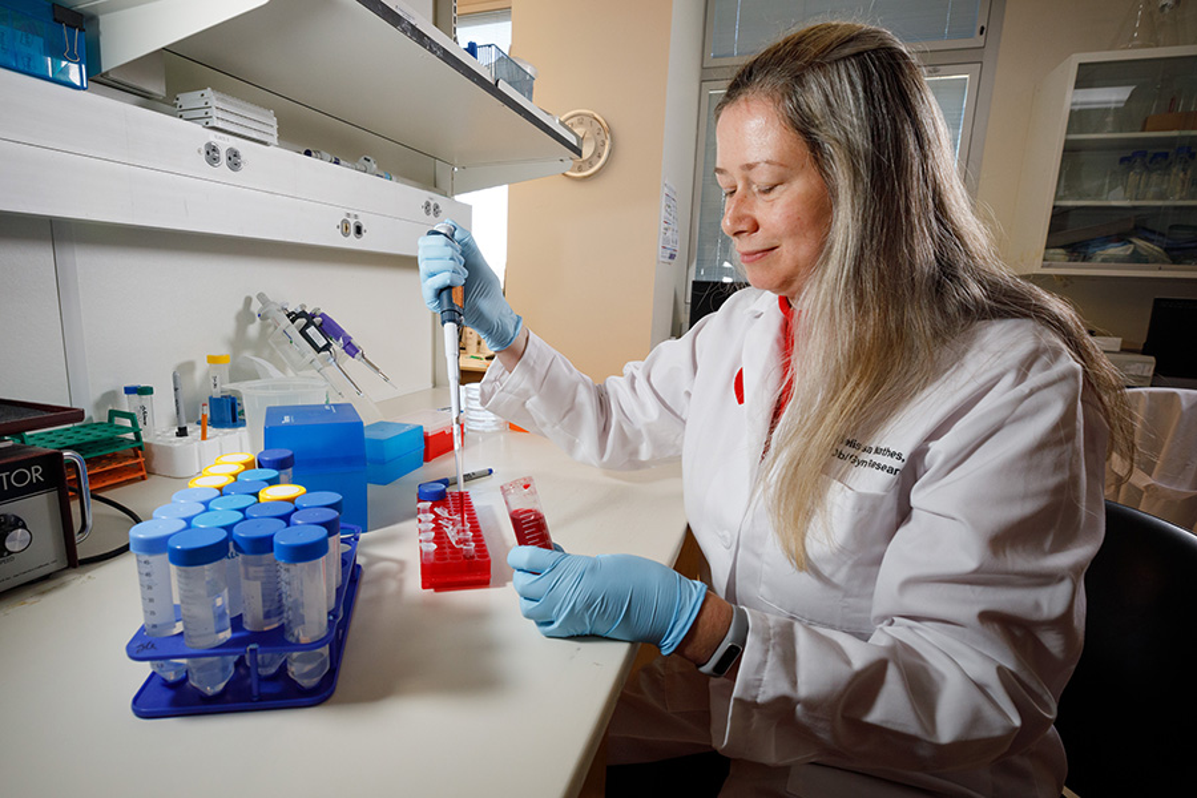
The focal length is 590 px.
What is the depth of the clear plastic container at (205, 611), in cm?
52.8
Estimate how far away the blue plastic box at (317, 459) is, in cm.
85.1
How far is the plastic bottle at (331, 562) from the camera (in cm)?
60.9
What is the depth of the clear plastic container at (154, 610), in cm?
54.1
